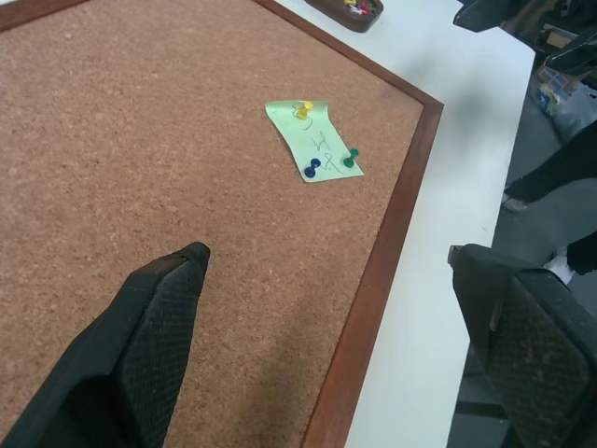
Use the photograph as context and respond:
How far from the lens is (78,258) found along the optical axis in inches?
6.38

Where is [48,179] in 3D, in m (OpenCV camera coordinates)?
(-0.122, -0.022, 0.177)

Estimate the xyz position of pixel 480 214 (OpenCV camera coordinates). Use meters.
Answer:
(0.147, -0.009, 0.296)

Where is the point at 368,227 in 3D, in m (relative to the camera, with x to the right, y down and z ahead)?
(0.044, 0.001, 0.236)

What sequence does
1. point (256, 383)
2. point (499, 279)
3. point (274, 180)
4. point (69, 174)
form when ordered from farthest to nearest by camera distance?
point (274, 180)
point (69, 174)
point (256, 383)
point (499, 279)

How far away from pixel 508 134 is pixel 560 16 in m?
0.153

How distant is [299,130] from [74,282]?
17.1 centimetres

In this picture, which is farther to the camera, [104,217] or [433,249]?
[433,249]

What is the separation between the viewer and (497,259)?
0.081 metres

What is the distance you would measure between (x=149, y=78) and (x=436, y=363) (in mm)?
247

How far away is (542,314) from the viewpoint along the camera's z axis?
65mm

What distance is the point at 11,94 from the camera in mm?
195

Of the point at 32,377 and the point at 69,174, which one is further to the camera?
the point at 69,174

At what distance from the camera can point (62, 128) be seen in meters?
0.195

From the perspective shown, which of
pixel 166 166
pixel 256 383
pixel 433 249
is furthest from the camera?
pixel 433 249

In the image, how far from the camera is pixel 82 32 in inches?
9.46

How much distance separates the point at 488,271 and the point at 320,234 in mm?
140

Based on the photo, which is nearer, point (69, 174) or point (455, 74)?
point (69, 174)

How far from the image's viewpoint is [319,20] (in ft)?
1.289

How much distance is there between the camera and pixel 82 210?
17.5 centimetres

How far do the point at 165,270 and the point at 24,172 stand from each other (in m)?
0.144

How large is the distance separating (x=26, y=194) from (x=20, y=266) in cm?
3.7

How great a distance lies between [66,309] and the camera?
0.491 ft
